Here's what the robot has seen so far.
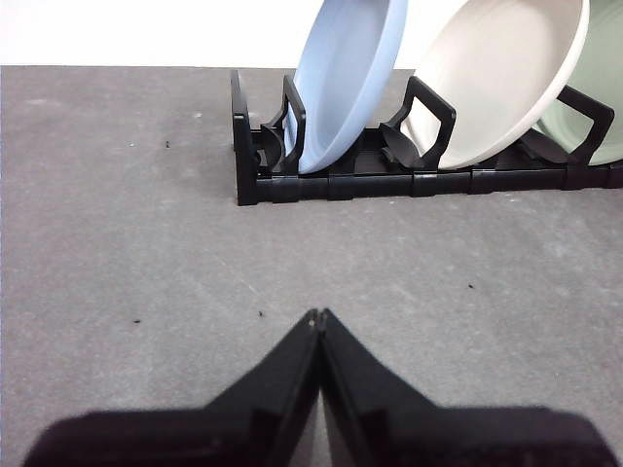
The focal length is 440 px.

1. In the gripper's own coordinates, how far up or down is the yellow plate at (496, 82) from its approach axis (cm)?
Offset is 6.0 centimeters up.
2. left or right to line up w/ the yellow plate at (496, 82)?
right
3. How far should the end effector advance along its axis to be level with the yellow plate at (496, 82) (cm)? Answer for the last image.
32.5 centimeters or so.
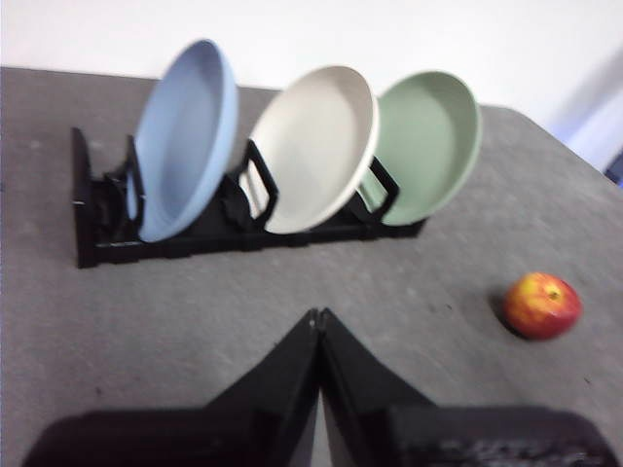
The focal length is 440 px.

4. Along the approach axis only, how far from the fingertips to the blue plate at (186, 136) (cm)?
It's 34.8 centimeters.
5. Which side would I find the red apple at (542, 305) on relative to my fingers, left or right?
Going by the photo, right.
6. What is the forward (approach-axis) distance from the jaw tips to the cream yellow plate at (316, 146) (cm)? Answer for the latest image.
40.1 centimeters along the approach axis.
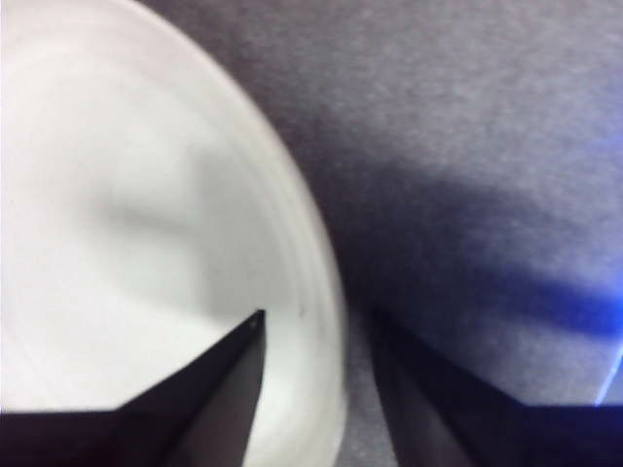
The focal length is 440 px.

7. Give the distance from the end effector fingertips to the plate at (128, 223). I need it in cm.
Roughly 7.4 centimeters.
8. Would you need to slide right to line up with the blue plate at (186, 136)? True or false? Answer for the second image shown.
false
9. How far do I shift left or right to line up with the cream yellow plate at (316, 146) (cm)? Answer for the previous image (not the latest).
Something like 0.2 centimeters left.
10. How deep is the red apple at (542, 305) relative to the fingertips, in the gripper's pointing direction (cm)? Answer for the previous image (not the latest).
That'd be 30.5 centimeters.
